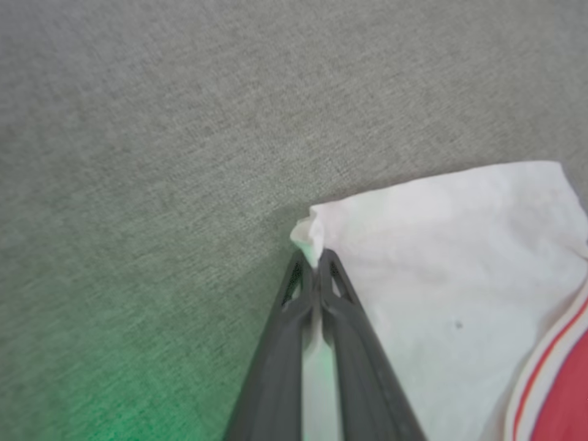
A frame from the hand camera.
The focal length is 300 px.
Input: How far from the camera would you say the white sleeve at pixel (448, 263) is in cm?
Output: around 12.1 centimetres
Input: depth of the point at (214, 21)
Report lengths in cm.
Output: around 13.1 centimetres
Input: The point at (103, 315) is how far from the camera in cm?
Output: around 10.4 centimetres
